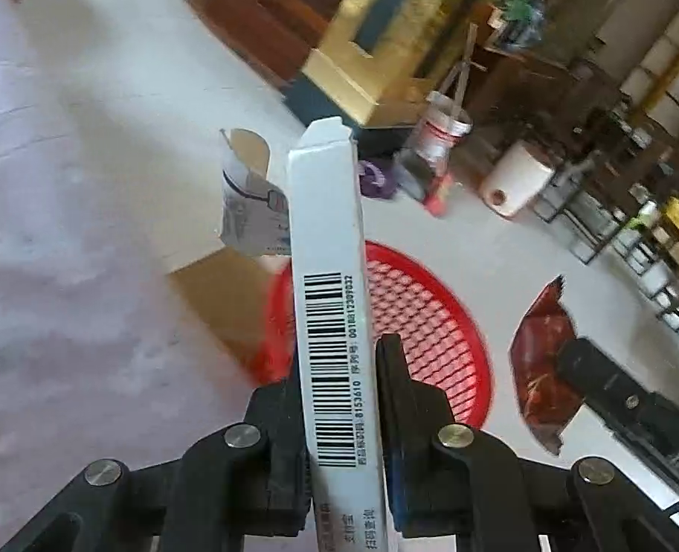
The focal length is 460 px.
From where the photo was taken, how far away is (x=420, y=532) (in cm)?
7.2

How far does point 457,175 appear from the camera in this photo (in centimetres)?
257.2

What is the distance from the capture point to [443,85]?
2077 mm

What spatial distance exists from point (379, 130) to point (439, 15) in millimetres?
615

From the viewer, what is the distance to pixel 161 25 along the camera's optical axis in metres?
2.164

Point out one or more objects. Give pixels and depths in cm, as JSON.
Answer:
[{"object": "flat white carton", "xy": [334, 299], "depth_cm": 8.3}, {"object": "red basket", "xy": [426, 321], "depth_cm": 44.3}]

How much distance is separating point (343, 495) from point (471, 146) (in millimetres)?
3137

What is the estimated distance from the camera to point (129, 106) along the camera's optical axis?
1642mm

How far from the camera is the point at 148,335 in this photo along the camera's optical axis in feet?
0.948

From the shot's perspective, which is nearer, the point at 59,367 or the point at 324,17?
the point at 59,367

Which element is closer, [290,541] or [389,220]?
[290,541]

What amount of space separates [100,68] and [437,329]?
1.971 meters

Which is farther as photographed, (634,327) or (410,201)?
(634,327)

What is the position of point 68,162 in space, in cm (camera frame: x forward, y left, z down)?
(34.5, 24.2, -9.4)

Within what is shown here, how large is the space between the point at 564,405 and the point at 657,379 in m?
2.977

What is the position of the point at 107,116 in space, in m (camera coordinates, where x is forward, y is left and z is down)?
(1.545, 0.915, -0.601)

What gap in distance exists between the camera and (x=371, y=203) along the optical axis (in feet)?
6.497

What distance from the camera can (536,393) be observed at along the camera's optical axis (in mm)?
169
